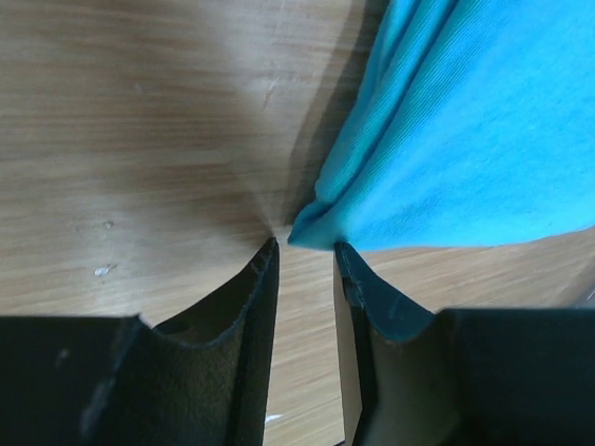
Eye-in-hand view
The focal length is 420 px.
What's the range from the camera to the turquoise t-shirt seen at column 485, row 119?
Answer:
~12.4 centimetres.
